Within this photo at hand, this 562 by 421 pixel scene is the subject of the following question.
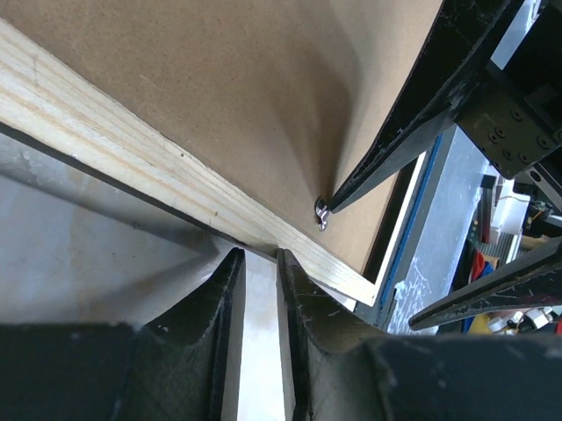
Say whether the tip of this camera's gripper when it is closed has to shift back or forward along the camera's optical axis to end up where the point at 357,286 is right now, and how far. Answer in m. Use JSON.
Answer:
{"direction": "forward", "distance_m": 0.101}

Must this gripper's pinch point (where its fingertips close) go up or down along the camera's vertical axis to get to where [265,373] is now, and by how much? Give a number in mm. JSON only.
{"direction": "down", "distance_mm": 72}

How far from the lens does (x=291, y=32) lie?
0.473 feet

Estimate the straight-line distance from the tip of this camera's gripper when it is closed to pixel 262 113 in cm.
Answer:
5.6

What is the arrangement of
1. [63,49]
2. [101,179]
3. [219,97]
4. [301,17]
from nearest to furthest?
1. [63,49]
2. [101,179]
3. [219,97]
4. [301,17]

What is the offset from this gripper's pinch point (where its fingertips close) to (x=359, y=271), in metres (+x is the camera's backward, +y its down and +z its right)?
(-0.128, 0.025, 0.064)

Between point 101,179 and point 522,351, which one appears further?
point 101,179

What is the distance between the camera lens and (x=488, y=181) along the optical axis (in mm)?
814

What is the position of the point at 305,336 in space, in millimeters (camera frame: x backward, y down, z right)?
(-70, 23, 4)

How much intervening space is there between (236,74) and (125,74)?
42 millimetres

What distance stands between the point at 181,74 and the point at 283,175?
0.067m

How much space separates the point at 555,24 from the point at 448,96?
0.039 metres

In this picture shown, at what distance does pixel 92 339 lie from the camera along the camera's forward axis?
32mm

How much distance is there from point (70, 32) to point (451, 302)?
16.7 centimetres

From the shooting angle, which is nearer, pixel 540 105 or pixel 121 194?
pixel 121 194

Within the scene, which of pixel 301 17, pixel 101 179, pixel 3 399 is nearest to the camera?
pixel 3 399

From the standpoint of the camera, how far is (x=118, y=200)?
10.6cm

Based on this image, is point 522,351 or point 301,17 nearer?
point 522,351

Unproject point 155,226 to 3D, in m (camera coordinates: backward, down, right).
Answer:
(-0.121, 0.005, -0.041)

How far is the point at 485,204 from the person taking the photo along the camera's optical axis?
89.8 centimetres

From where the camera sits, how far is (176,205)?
99 millimetres

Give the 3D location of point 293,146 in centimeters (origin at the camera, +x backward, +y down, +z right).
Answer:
(-16.2, -2.7, 0.5)

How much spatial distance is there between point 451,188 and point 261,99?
1.539 feet

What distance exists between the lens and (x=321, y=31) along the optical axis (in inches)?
6.35

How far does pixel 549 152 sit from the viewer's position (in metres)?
0.149

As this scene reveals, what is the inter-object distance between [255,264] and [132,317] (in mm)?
66

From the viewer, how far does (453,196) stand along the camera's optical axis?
0.565m
